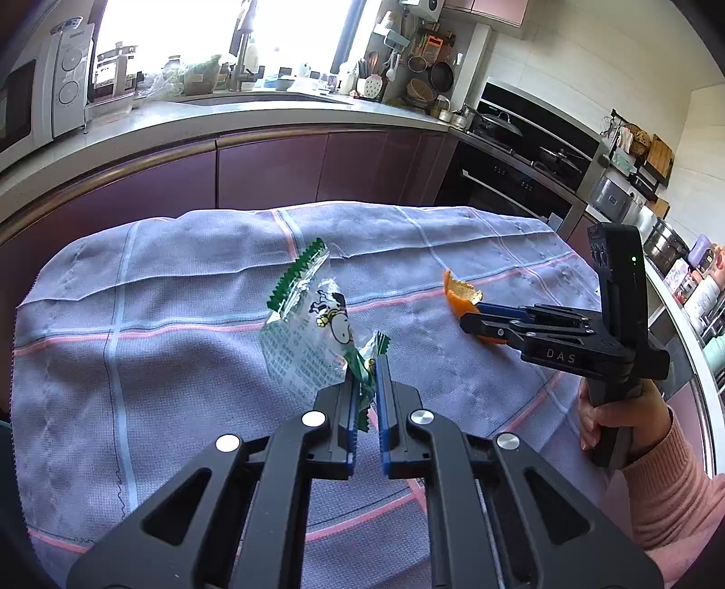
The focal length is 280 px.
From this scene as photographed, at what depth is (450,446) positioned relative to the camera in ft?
0.216

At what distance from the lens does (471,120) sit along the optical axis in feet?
4.997

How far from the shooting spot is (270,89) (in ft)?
2.866

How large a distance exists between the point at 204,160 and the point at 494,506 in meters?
0.587

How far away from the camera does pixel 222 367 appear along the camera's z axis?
0.156m

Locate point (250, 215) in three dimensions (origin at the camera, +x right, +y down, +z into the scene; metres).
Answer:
(-0.124, -0.084, 0.273)

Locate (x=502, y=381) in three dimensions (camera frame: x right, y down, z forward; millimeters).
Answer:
(120, 78, 215)

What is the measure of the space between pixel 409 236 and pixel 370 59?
1.553m

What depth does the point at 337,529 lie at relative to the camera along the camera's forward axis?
0.355ft

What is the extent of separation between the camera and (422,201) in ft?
5.362

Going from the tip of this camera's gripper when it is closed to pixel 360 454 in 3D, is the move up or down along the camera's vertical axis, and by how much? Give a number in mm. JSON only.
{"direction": "down", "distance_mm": 61}

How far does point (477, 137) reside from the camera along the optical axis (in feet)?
4.374

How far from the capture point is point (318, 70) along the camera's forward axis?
1.149m

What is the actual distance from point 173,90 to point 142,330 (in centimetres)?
92.0

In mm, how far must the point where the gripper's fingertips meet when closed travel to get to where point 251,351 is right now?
87

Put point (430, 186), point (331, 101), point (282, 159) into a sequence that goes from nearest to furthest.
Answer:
point (282, 159) → point (331, 101) → point (430, 186)

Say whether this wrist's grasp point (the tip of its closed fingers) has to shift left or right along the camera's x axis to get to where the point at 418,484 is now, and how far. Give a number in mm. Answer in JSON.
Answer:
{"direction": "right", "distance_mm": 32}

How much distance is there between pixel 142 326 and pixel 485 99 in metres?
2.149

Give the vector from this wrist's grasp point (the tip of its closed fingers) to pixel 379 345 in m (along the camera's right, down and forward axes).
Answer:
(0.007, -0.009, 0.004)

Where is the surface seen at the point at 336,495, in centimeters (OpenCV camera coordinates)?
(-1.6, 11.2, 12.4)

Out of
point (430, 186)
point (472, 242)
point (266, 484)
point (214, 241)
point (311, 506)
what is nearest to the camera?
point (266, 484)

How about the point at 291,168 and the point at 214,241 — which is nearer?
the point at 214,241

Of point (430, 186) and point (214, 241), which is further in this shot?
point (430, 186)

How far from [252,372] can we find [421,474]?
0.420ft

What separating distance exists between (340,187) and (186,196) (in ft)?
1.771

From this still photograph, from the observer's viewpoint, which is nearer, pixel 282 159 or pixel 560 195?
pixel 282 159

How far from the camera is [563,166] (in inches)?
45.01
